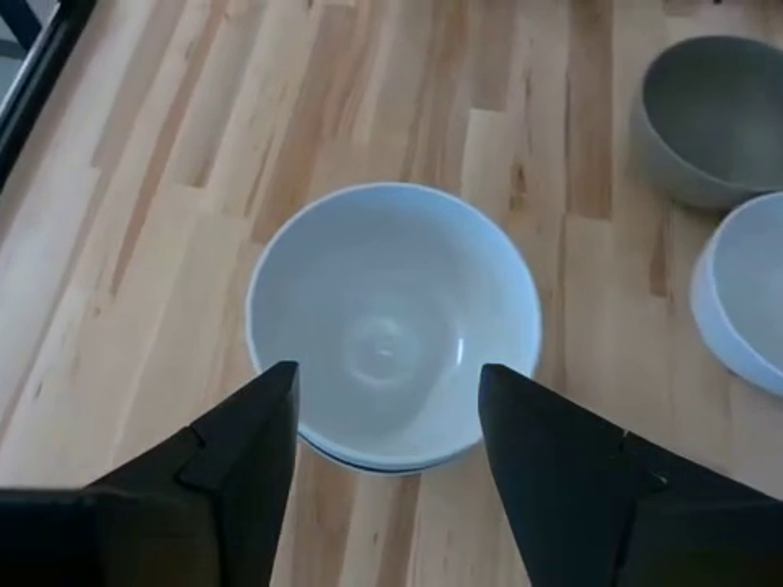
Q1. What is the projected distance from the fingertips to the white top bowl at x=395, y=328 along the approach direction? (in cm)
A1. Approximately 22.3 cm.

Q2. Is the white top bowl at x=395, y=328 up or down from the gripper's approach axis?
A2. Down.

